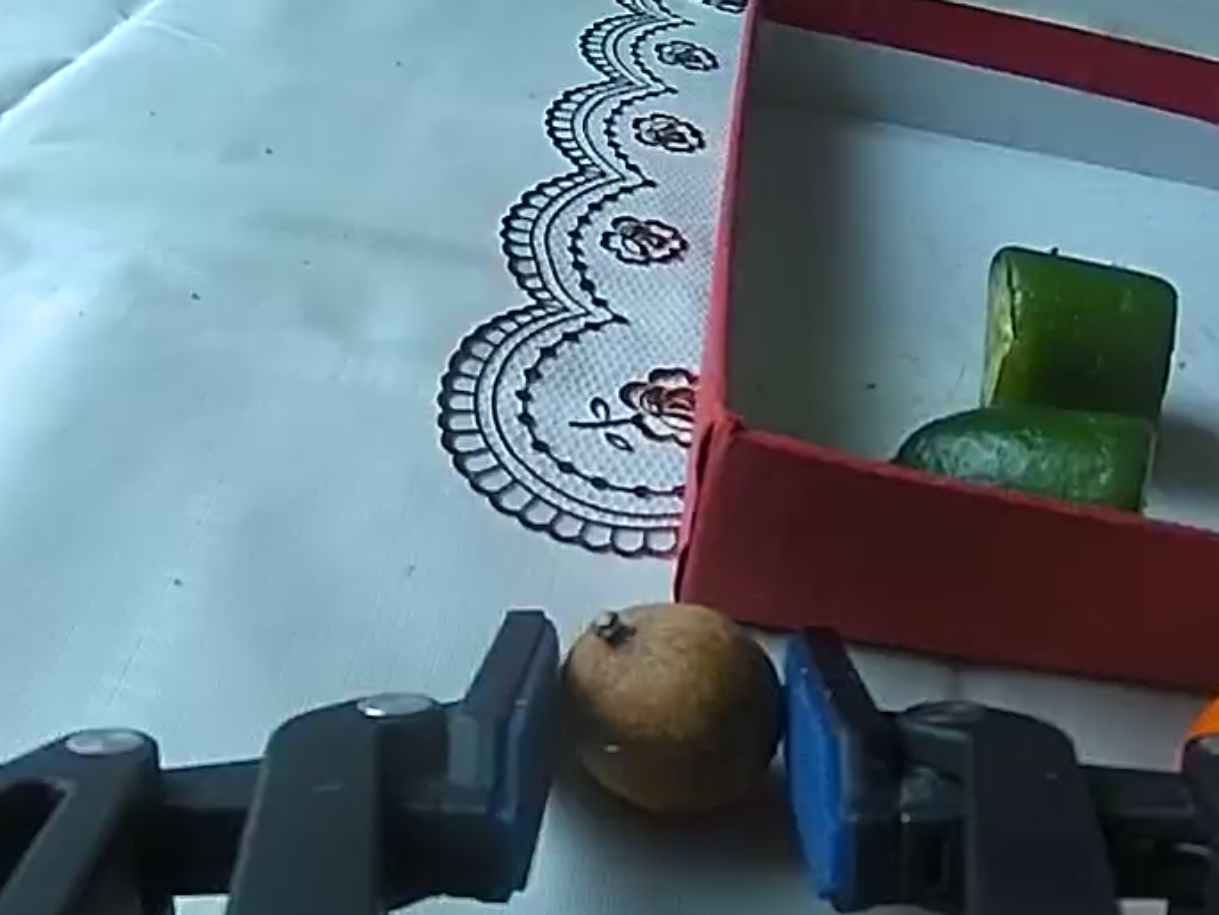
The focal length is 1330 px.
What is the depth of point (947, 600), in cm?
17.6
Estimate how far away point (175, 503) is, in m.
0.186
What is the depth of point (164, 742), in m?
0.151
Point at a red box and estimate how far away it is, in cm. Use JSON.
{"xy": [868, 184], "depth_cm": 30.3}
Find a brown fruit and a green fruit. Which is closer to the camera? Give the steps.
Brown fruit: pixel (670, 692), depth ~ 14.3 cm
Green fruit: pixel (1047, 450), depth ~ 18.2 cm
Compare the depths: 14.3 < 18.2
Closer: brown fruit
